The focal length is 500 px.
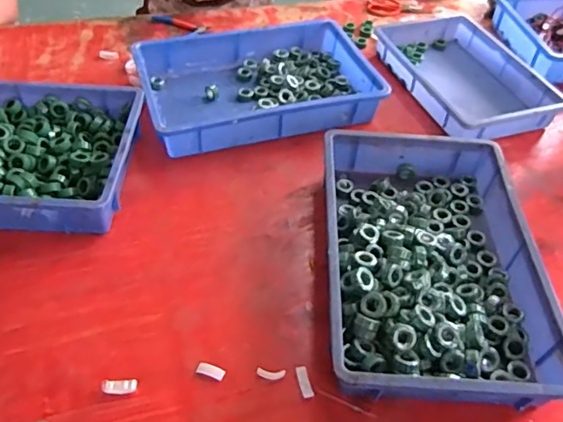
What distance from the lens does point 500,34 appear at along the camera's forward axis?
122.5cm

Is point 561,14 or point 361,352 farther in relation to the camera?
point 561,14

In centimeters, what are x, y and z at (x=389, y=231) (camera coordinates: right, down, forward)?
(15.4, 2.9, 71.7)

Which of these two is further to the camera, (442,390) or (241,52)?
(241,52)

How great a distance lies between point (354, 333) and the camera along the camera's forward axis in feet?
2.037

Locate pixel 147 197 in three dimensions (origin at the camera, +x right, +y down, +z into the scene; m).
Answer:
(-0.218, -0.022, 0.817)

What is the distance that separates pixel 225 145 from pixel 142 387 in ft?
1.394

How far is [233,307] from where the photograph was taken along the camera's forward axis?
2.262ft

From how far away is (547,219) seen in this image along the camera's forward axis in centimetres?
83.7

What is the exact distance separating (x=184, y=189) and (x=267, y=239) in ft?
0.578

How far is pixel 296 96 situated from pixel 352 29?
1.089 ft

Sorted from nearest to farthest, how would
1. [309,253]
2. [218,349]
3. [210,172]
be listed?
[218,349] < [309,253] < [210,172]

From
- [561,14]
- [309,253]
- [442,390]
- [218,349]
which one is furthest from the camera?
[561,14]

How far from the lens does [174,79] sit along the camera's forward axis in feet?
3.412

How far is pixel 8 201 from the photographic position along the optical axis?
69.9 cm

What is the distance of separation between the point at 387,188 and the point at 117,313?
460mm

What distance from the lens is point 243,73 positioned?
1052 millimetres

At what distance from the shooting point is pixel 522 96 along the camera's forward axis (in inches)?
41.73

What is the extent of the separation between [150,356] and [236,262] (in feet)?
0.592

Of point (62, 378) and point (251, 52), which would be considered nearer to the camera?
point (62, 378)

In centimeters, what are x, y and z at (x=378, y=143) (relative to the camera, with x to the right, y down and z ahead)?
(16.4, -11.5, 85.3)

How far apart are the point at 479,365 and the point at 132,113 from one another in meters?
0.644

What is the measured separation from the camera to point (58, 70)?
104.5 cm
